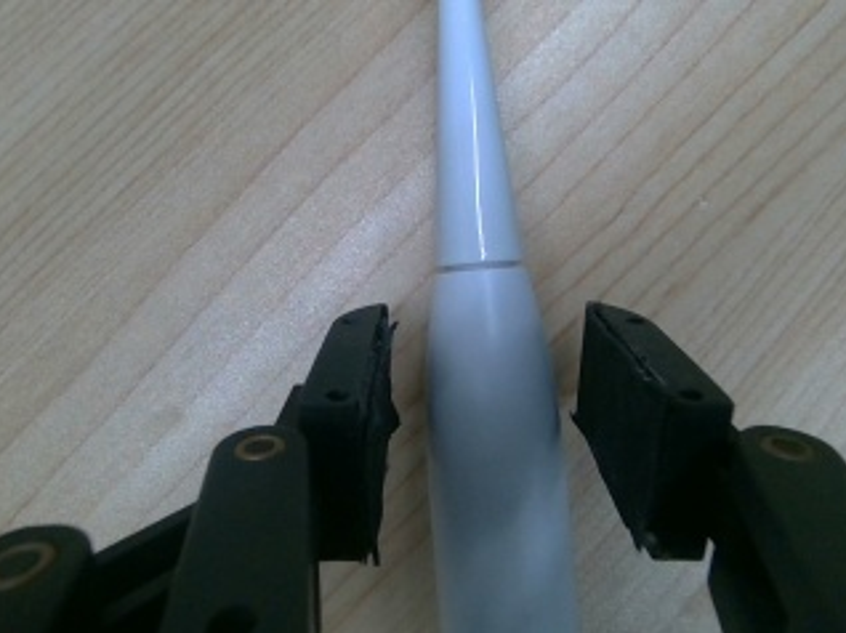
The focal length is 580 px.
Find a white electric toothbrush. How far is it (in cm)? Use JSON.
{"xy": [488, 400], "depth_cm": 9.6}
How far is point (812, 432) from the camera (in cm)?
11.5
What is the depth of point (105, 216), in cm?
11.7
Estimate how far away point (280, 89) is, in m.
0.116
